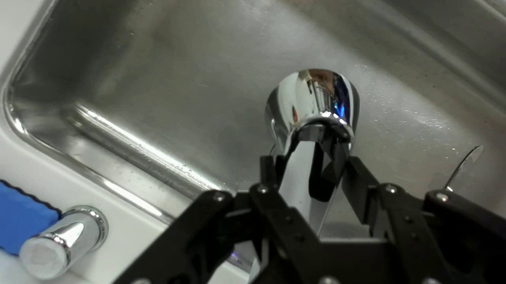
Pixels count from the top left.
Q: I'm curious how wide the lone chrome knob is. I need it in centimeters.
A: 4.1
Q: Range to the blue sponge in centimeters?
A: 30.0
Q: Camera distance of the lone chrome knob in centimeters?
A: 26.6
